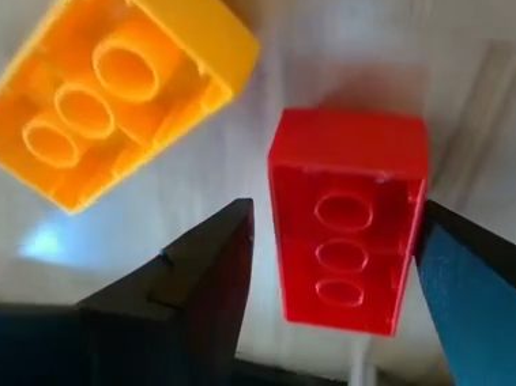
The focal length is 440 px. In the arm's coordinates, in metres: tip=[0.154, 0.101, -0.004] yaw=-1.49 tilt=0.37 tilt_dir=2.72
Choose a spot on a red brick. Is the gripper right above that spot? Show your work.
Red brick: pixel (345, 230)
Where the gripper would land: (341, 221)
Gap right in the image ≈ 0.002 m
Gap up in the image ≈ 0.009 m, ignoring height (the point only appears below the landing spot because of the viewpoint)
Image right, in the arm's axes = (cos(yaw), sin(yaw)) = (cos(-1.49), sin(-1.49)) = (0.081, -0.997)
Image up, in the arm's axes = (-sin(yaw), cos(yaw)) = (0.997, 0.081)
Move = gap right * image right + gap up * image up = 0.002 * (0.081, -0.997) + 0.009 * (0.997, 0.081) = (0.009, -0.001) m
Goal = tip + move = (0.154, 0.101) + (0.009, -0.001) = (0.163, 0.100) m
Length of the move = sqrt(0.009^2 + (-0.001)^2) = 0.009 m
Lined up (within 0.02 m)? 0.009 < 0.02, so yes
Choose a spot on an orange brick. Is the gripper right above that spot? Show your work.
Orange brick: pixel (113, 67)
Where the gripper would land: (341, 221)
Gap right in the image ≈ -0.043 m
Gap up in the image ≈ 0.045 m
Image right, in the arm's axes = (cos(yaw), sin(yaw)) = (cos(-1.49), sin(-1.49)) = (0.081, -0.997)
Image up, in the arm's axes = (-sin(yaw), cos(yaw)) = (0.997, 0.081)
Move = gap right * image right + gap up * image up = -0.043 * (0.081, -0.997) + 0.045 * (0.997, 0.081) = (0.041, 0.047) m
Goal = tip + move = (0.154, 0.101) + (0.041, 0.047) = (0.195, 0.148) m
Length of the move = sqrt(0.041^2 + 0.047^2) = 0.062 m
Lined up (within 0.02 m)? 0.062 >= 0.02, so no
